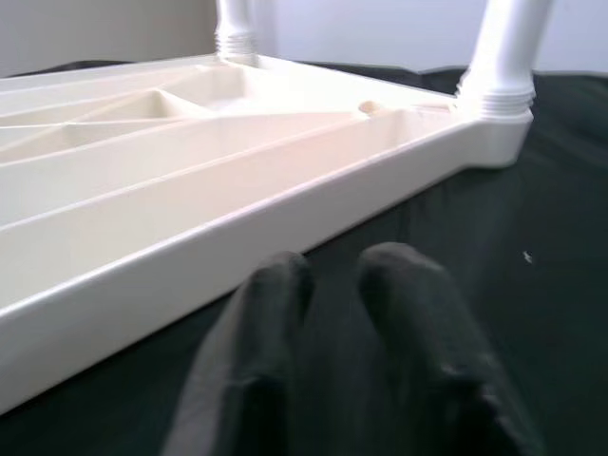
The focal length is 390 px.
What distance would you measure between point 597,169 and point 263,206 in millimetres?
229

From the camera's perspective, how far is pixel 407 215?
195mm

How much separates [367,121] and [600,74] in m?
0.357

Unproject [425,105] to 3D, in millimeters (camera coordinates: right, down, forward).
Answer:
(79, -78, 251)

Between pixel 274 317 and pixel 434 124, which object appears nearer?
pixel 274 317

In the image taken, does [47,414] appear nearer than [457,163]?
Yes

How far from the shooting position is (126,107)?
10.13 inches

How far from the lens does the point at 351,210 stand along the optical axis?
0.183 m

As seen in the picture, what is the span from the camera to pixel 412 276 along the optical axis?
7.4 cm

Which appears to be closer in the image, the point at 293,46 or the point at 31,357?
the point at 31,357

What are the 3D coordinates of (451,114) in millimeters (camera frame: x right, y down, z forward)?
(88, -65, 228)

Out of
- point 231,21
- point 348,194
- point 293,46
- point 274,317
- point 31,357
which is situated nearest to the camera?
point 274,317

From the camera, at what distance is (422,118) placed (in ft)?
0.795

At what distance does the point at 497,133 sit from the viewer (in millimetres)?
226

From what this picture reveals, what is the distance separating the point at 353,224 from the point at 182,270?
9.2 centimetres

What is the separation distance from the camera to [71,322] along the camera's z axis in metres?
0.106

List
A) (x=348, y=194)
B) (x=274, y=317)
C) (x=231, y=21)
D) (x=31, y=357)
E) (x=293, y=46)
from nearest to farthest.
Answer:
(x=274, y=317) → (x=31, y=357) → (x=348, y=194) → (x=231, y=21) → (x=293, y=46)

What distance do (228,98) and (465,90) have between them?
212mm

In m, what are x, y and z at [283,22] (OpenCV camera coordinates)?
(-0.029, -0.280, 0.530)

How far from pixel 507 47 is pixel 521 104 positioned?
0.034 metres

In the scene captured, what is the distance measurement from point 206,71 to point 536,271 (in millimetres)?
302

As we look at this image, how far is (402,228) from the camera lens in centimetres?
18.7

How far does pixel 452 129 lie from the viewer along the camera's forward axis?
8.16 inches
